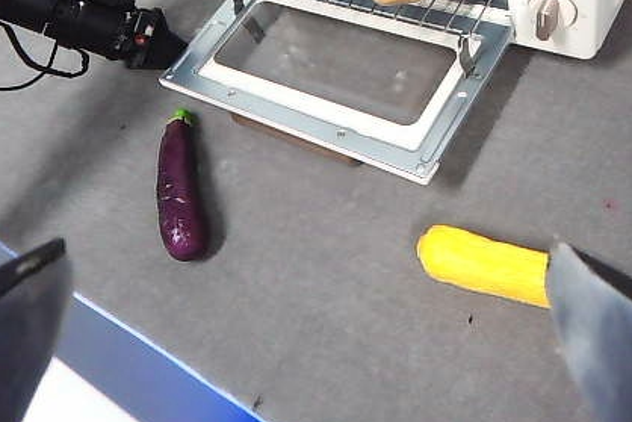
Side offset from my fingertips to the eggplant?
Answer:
left 10.3 centimetres
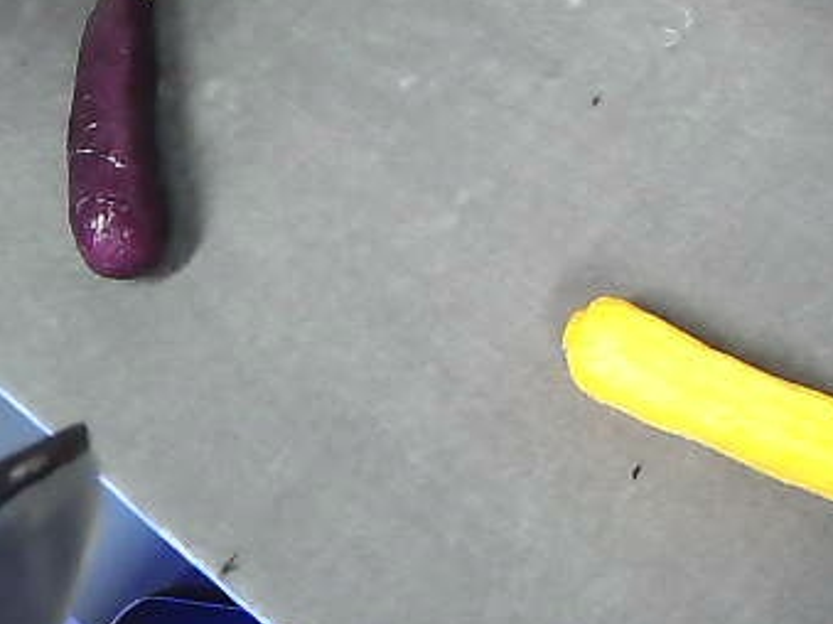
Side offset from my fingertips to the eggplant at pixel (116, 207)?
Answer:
left 15.2 centimetres
